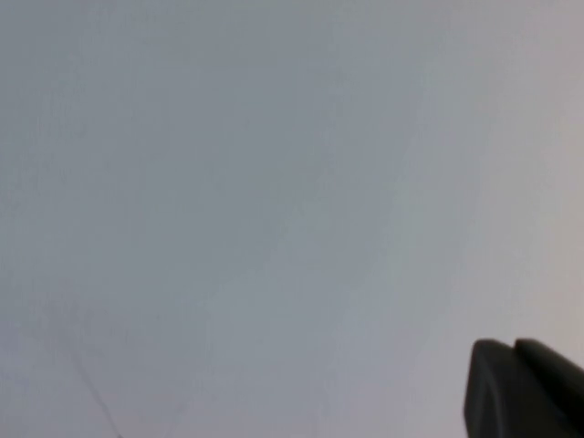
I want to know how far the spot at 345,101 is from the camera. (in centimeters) 37.9 centimeters
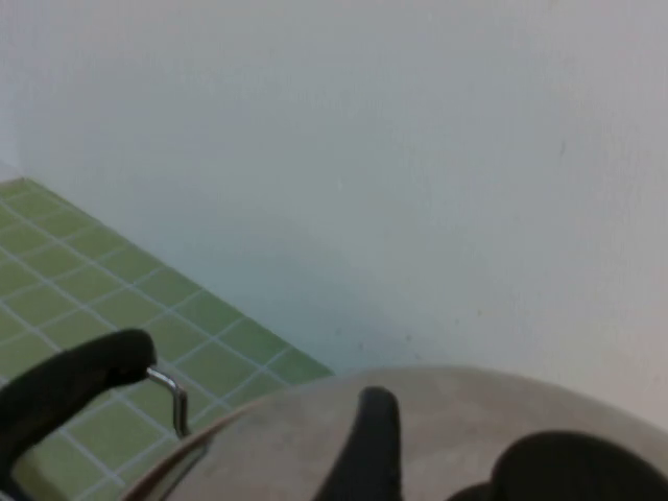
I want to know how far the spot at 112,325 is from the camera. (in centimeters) 45.1 centimeters
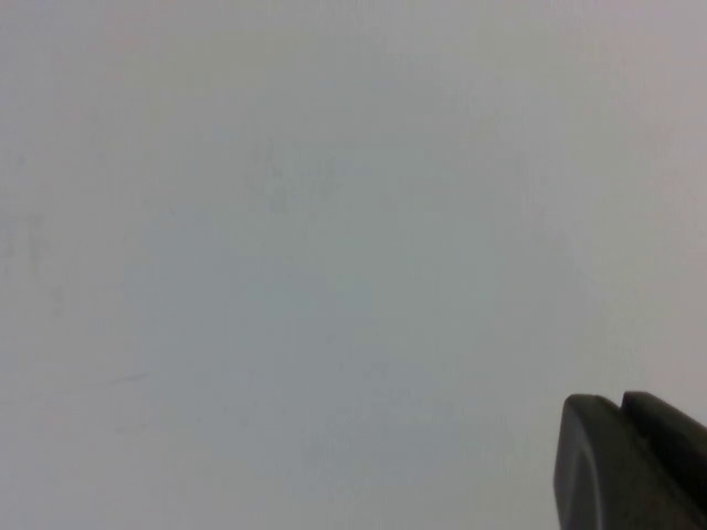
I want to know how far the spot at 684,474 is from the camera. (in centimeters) 8.9 centimeters
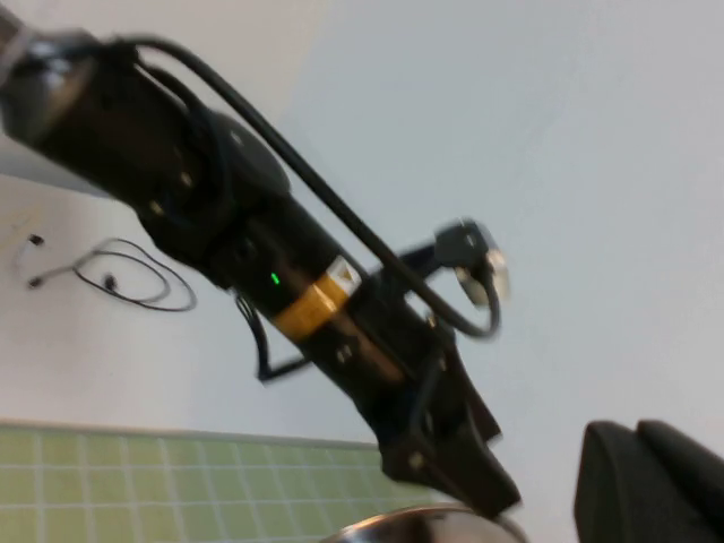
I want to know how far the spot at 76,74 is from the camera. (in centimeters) 27.5 centimeters
